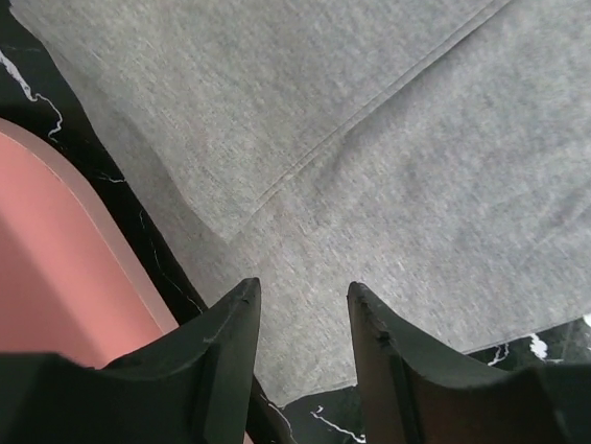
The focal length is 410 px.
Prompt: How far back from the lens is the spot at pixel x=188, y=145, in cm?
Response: 23.1 centimeters

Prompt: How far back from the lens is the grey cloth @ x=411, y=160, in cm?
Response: 20.7 centimeters

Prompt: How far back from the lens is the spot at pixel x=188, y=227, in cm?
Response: 25.1 centimeters

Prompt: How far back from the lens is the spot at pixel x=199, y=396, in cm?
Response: 6.7 centimeters

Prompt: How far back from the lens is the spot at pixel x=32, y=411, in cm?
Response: 3.2 centimeters

